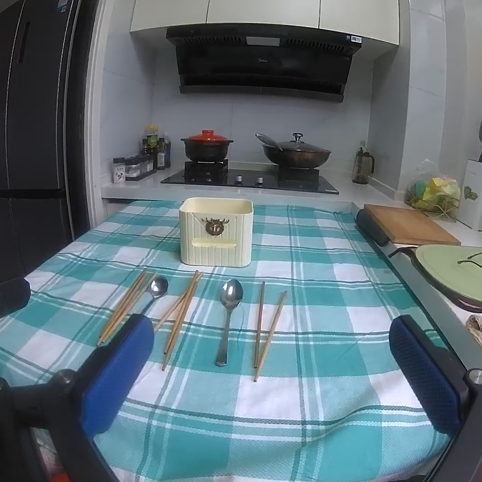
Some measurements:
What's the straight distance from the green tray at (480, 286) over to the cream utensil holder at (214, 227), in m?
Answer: 0.557 meters
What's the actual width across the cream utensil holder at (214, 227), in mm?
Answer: 155 millimeters
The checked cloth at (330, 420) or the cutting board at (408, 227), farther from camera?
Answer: the cutting board
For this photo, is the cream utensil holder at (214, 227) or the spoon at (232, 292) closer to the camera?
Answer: the spoon
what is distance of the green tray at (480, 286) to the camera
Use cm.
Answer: 43.5 centimeters
